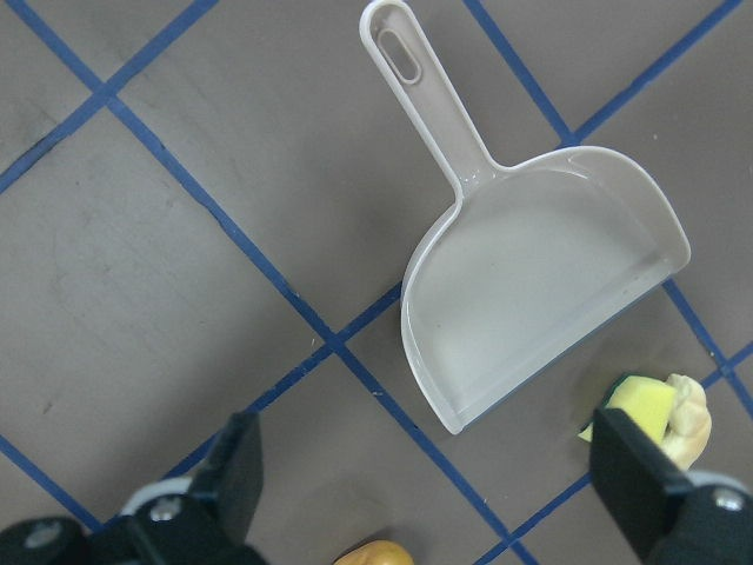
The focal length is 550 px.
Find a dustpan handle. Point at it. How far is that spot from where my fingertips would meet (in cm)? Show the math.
Where the fingertips would meet: pixel (425, 414), depth ≈ 15.9 cm
Dustpan handle: pixel (393, 38), depth ≈ 39.0 cm
Ahead = object depth - fingertip depth = 39.0 - 15.9 = 23.1 cm
Right of the fingertips ≈ -0.6 cm
Down from the fingertips ≈ -21.1 cm
Straight-line distance = √(ahead² + right² + down²) = √(23.1² + (-0.6)² + (-21.1)²) = 31.3 cm
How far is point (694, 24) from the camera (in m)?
0.414
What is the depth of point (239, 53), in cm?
37.9
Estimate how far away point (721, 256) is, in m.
0.454
